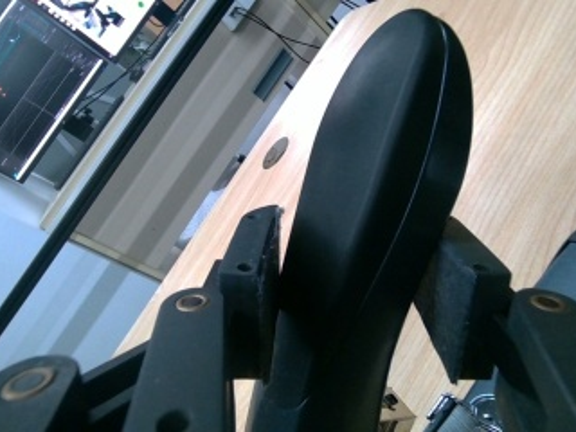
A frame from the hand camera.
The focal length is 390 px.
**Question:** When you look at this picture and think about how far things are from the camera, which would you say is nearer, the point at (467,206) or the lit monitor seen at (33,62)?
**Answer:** I'd say the point at (467,206).

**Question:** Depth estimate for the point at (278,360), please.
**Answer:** About 90 mm.

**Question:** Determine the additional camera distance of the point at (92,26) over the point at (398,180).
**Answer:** 1577 mm farther.

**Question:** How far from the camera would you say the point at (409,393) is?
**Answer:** It's about 204 mm away.

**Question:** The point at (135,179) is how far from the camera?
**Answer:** Estimated at 1453 mm.

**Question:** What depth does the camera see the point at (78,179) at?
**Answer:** Around 1341 mm.

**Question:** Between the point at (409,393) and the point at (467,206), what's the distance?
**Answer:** Roughly 115 mm.

